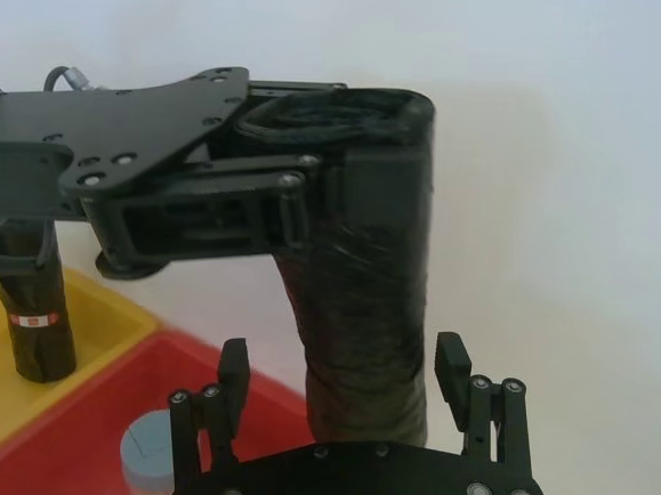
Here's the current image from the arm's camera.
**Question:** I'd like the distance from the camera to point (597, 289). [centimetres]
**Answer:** That's 22.3 centimetres.

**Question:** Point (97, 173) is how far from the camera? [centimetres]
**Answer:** It's roughly 11.2 centimetres from the lens.

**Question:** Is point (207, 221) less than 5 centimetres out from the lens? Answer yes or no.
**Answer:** No.

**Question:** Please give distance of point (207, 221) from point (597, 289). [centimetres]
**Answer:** Close to 19.9 centimetres.

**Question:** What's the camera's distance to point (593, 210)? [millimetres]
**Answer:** 210 millimetres, roughly.

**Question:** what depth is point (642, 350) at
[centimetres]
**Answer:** That's 22.3 centimetres.

